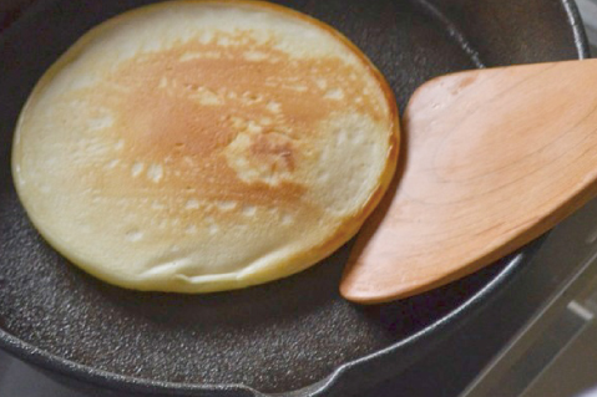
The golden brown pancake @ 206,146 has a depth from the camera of 24.6 inches.
